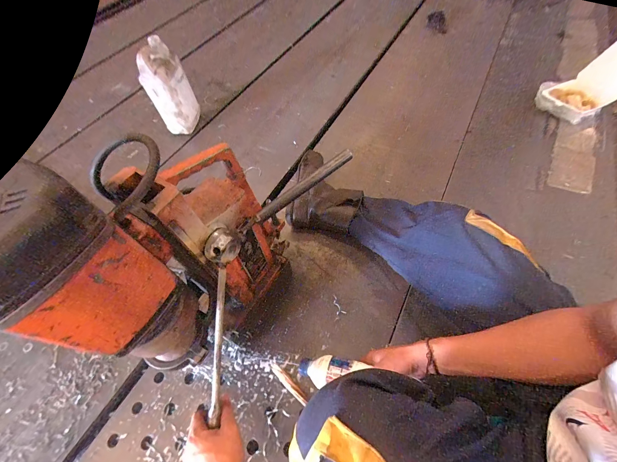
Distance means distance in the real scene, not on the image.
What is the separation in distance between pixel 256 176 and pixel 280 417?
743 mm

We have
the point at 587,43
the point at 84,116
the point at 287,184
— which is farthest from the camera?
the point at 587,43

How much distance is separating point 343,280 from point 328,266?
0.192 feet

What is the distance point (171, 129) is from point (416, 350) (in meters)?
1.165

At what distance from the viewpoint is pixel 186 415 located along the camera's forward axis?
0.614 m

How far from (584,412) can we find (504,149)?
89.4 centimetres

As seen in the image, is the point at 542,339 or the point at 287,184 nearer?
the point at 542,339

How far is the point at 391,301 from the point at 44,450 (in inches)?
33.38

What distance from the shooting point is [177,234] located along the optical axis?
387 mm

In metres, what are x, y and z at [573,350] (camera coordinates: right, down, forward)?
(0.344, 0.154, 0.358)

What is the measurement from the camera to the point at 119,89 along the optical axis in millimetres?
1303

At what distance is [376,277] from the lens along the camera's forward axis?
2.447 ft

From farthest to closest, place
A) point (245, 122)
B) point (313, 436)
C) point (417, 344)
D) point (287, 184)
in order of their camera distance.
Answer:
point (245, 122), point (287, 184), point (417, 344), point (313, 436)

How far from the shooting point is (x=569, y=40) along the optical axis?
141.5cm

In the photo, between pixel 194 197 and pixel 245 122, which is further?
pixel 245 122

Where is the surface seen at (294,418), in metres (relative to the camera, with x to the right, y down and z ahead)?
(-0.030, 0.404, 0.593)

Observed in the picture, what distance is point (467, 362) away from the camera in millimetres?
427

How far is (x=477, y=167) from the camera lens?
38.86 inches

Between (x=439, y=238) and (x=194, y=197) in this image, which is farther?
(x=439, y=238)

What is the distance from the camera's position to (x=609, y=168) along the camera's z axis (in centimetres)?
95.4

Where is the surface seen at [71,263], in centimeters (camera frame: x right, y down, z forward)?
(-22.7, 3.2, 26.5)

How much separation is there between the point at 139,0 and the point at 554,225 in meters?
2.236

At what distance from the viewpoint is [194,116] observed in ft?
3.658
